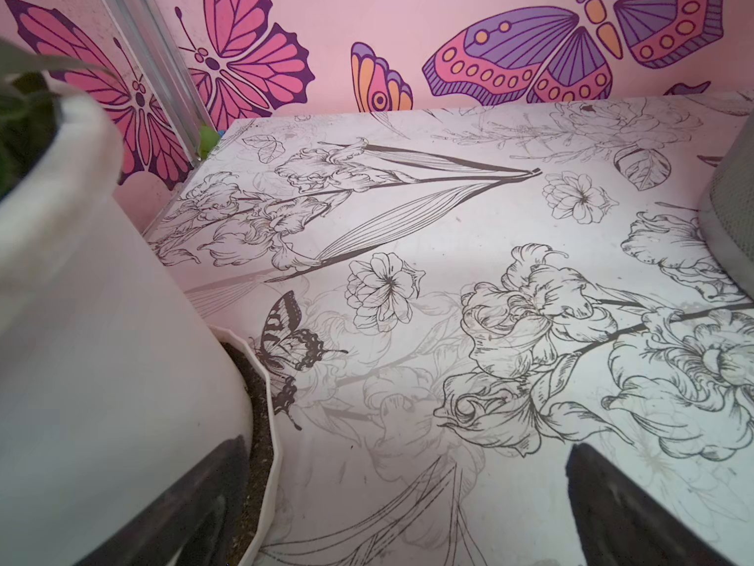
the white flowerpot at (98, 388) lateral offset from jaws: 7.6 cm to the left.
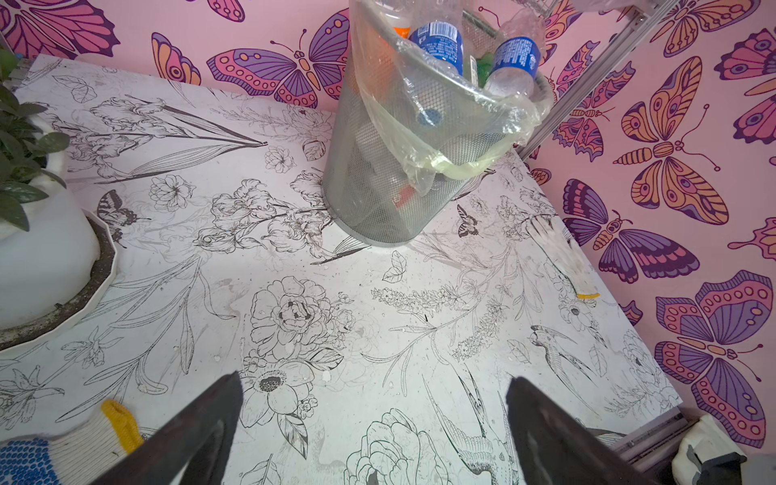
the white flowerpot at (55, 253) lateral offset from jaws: 29.2 cm to the left.
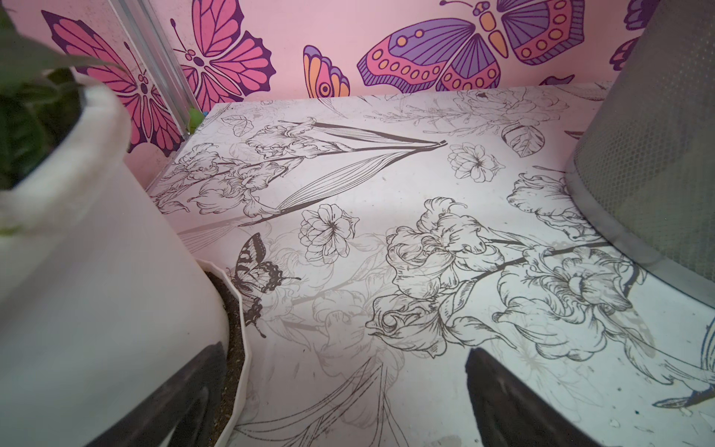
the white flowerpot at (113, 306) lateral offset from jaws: 7.8 cm to the left.
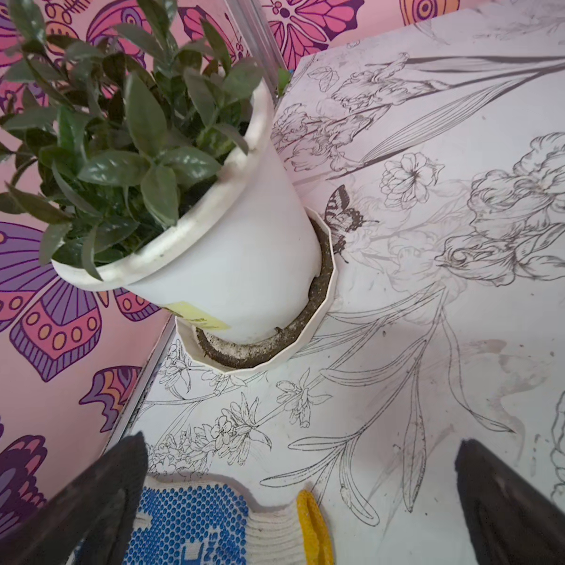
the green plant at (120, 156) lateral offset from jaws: 7.0 cm to the left.
